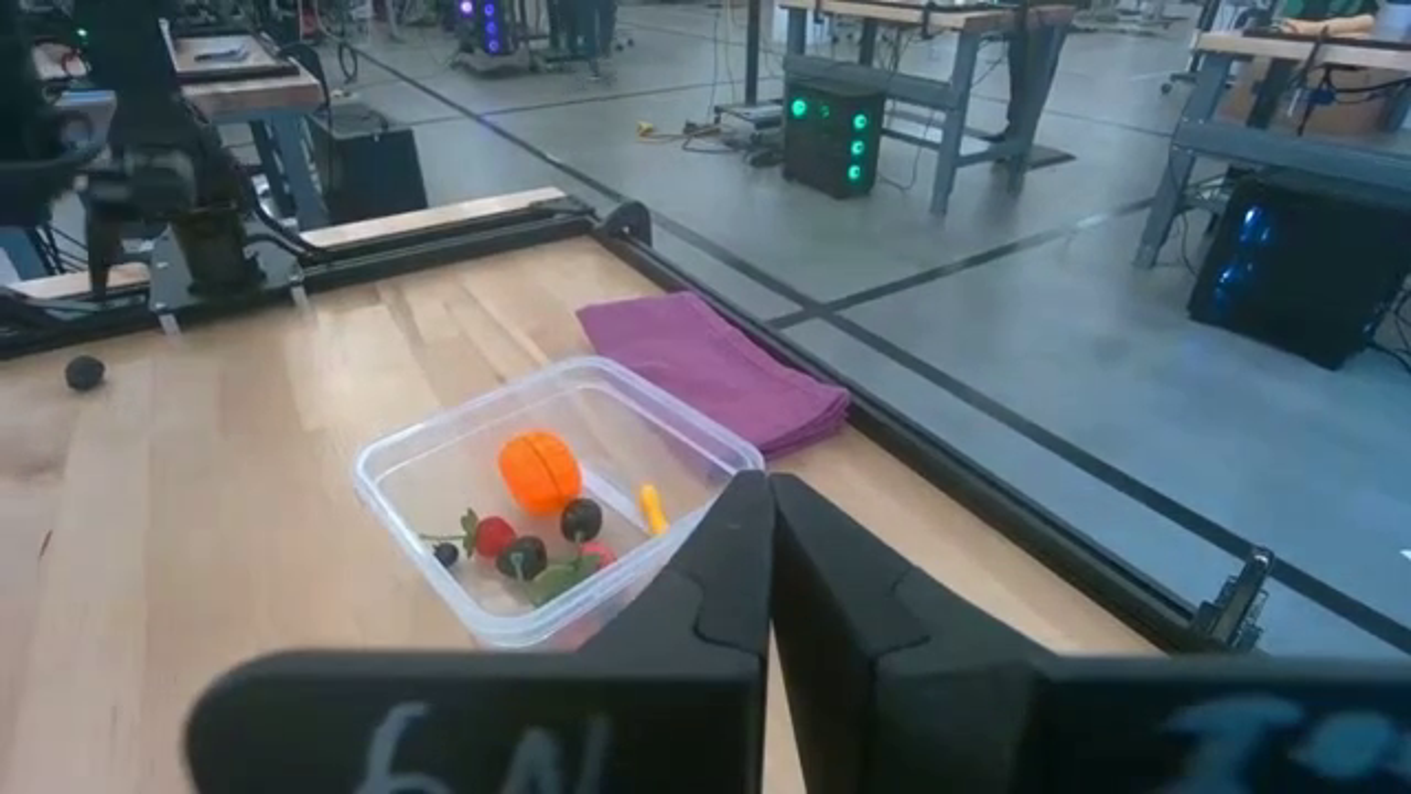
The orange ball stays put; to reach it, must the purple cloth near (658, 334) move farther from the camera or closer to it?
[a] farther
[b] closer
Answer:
[b] closer
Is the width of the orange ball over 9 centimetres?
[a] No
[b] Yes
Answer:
[a] No
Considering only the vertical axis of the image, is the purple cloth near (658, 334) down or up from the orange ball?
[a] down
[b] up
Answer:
[b] up
